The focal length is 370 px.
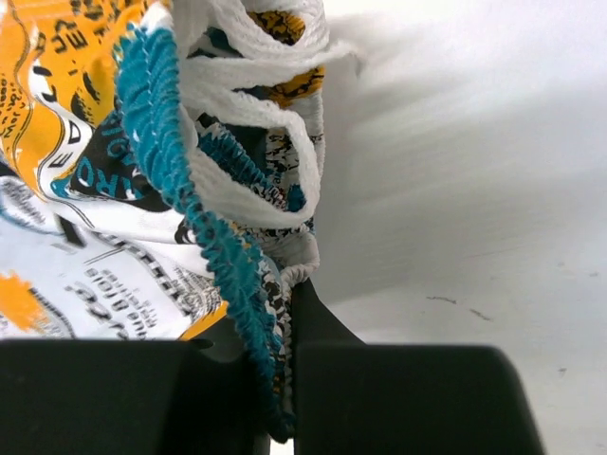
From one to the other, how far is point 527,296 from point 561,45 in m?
0.119

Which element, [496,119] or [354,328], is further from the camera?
[354,328]

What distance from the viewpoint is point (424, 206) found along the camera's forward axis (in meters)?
0.188

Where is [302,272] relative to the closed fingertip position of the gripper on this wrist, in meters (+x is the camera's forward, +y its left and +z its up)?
(-0.027, -0.006, 0.004)

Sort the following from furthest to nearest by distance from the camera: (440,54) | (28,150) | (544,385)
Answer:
(544,385)
(440,54)
(28,150)

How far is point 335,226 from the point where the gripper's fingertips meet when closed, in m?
0.064

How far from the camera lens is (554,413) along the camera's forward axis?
21.8cm

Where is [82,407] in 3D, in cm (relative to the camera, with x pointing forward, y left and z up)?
(3.0, 1.8, -1.4)

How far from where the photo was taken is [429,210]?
0.617ft

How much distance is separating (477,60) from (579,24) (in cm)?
3.6

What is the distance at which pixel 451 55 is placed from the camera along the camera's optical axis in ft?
0.518

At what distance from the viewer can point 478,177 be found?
17.5cm

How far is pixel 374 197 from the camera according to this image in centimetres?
19.3

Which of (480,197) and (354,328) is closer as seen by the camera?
(480,197)

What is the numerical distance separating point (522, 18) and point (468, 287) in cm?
12.7

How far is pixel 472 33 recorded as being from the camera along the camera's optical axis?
0.153 meters

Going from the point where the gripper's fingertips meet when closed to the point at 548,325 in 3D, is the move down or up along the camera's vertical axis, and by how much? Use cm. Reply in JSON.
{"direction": "down", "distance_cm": 3.3}

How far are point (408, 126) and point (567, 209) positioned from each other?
8.3 centimetres

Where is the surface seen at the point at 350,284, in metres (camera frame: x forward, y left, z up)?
(0.218, -0.027, -0.030)

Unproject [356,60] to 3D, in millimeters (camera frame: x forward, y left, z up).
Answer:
(168, -24, 79)

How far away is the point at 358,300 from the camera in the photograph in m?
0.221

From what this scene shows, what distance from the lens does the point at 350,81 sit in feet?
0.566

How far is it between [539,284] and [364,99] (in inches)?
5.10

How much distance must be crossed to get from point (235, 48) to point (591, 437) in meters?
0.281

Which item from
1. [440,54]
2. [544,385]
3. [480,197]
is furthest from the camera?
[544,385]

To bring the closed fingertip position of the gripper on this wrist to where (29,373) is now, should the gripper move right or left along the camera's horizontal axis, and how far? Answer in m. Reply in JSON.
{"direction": "left", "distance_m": 0.017}
